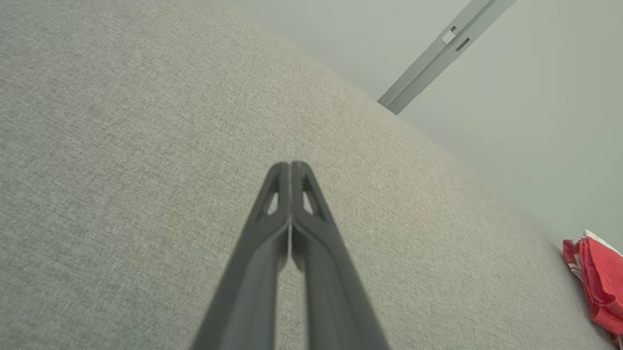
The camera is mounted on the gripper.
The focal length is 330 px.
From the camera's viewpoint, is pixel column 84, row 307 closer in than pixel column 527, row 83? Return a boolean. true
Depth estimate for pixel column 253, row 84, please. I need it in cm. 29.2
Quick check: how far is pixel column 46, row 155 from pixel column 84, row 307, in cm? 7.7
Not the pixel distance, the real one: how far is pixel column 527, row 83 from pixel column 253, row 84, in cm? 73.1
